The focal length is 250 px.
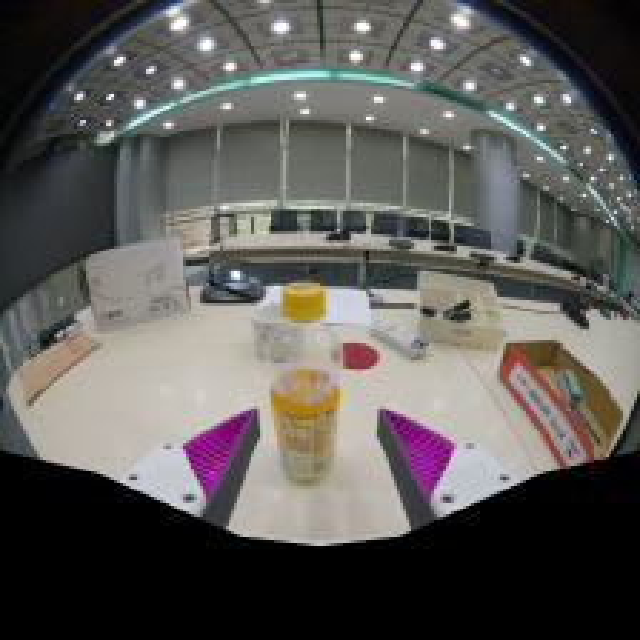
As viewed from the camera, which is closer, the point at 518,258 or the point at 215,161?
the point at 518,258

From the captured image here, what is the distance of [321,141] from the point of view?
4.266 metres

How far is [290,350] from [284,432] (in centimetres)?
8.7

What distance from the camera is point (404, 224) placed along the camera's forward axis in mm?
5026

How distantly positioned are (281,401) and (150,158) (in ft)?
18.319

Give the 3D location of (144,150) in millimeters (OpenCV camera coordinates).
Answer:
(-3408, -3276, 2936)

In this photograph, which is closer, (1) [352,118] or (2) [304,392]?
(2) [304,392]

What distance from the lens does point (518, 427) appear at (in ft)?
0.881

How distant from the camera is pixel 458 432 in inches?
11.35

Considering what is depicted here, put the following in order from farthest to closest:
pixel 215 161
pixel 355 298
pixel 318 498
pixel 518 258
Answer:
1. pixel 215 161
2. pixel 518 258
3. pixel 355 298
4. pixel 318 498

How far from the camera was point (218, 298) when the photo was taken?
2.320 feet

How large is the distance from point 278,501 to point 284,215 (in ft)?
15.362

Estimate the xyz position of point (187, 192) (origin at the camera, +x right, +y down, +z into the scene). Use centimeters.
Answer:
(-285.0, -270.5, 427.3)

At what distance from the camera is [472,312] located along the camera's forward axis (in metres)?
0.510

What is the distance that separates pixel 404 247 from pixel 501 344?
1.403 meters

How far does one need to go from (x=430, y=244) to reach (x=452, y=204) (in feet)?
14.115

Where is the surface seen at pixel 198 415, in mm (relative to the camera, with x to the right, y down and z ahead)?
(-180, 142, 318)

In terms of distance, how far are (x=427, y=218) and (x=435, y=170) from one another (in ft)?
4.681

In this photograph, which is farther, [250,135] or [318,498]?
[250,135]

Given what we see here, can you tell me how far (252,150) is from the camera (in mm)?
4129

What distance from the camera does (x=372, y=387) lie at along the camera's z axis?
1.286ft

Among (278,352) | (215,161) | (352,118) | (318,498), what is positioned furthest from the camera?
(215,161)

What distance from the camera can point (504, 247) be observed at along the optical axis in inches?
132.74
